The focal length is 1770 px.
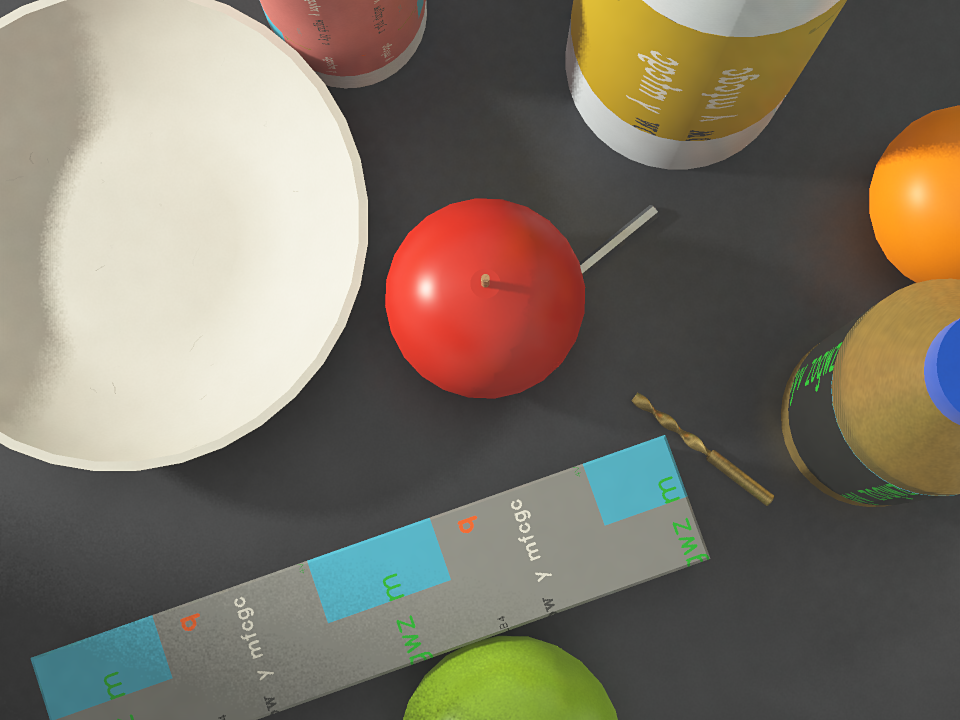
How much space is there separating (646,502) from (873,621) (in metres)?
0.098

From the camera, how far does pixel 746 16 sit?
0.436m

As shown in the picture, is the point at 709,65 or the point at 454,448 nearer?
the point at 709,65

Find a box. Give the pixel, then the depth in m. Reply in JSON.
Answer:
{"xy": [388, 598], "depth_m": 0.540}

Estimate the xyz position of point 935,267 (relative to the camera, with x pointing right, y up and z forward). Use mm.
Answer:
(143, 29, 556)

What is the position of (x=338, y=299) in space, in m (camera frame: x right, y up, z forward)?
(-0.045, 0.019, 0.566)

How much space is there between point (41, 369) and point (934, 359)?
29.3cm

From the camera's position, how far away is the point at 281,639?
53.9 centimetres

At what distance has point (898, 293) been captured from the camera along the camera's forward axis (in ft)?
1.614

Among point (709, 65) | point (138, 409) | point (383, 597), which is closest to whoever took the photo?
point (709, 65)

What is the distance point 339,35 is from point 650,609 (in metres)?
0.211

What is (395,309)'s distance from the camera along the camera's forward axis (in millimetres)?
552

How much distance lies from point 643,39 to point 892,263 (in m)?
0.145

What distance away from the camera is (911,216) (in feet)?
1.810

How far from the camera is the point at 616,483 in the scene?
544 millimetres

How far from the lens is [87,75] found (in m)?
0.593

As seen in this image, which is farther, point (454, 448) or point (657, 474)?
point (454, 448)

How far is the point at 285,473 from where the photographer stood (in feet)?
1.934
